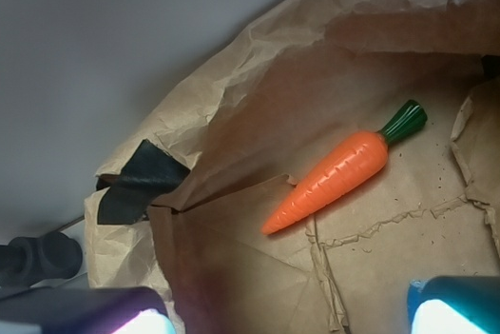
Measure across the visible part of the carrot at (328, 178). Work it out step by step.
True size ≈ 12.7 cm
Edge pixels: (262, 226), (423, 111)
Size in pixels = √((423 − 262)² + (226 − 111)²) = 198 px
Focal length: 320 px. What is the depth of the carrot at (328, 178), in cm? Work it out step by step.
Distance = focal length × true size ÷ size in pixels = 320 × 12.7 ÷ 198 = 20.5 cm
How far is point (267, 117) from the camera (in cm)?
20.7
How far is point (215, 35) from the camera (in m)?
0.161
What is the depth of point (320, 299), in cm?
20.4
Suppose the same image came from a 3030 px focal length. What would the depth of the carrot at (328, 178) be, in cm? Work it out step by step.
Distance = focal length × true size ÷ size in pixels = 3030 × 12.7 ÷ 198 = 194.3 cm
